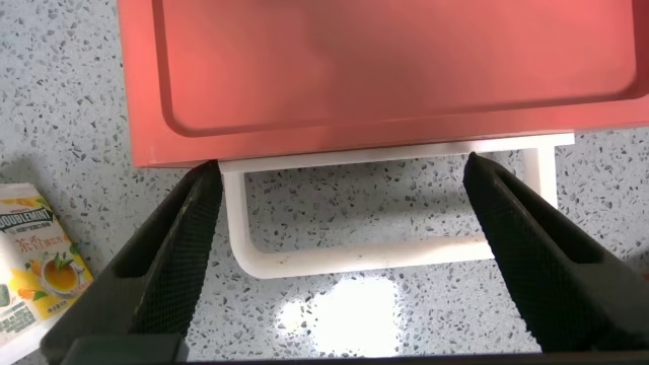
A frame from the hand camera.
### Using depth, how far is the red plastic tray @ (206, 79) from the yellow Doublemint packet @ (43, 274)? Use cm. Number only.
13.1

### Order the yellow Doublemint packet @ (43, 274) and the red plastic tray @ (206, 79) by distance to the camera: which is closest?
red plastic tray

